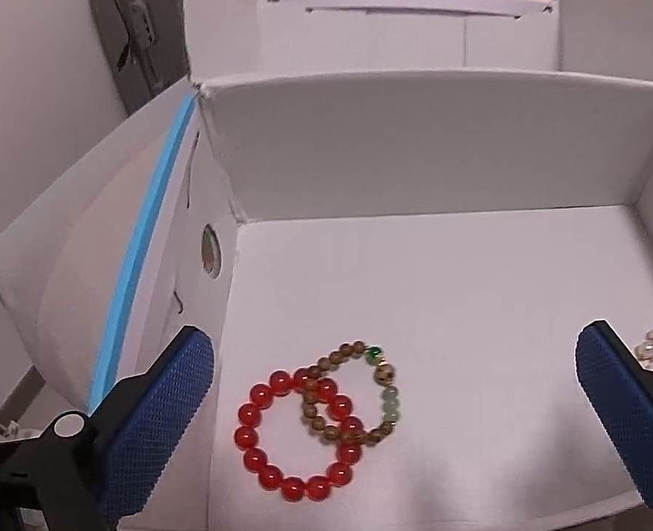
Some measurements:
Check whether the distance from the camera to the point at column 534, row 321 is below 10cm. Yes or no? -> no
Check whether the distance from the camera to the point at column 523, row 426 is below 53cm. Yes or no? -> yes
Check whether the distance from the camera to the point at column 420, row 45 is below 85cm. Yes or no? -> yes
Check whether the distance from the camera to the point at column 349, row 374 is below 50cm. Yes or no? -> yes
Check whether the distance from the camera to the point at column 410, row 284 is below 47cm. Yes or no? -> yes
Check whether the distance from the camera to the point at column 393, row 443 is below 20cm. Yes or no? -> no
